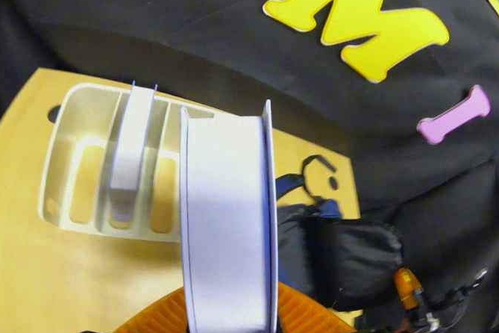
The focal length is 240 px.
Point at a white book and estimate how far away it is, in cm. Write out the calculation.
Location: (226, 154)
Endpoints: (182, 254), (276, 250)
Span in pixels = √((276 − 182)² + (254 − 250)²) = 94 px
True span ≈ 3.9 cm
Depth = focal length × true span / span in pixels = 240 × 3.9 / 94 = 10.0 cm
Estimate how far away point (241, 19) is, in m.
0.333
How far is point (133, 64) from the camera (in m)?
0.437
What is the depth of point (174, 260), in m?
0.442
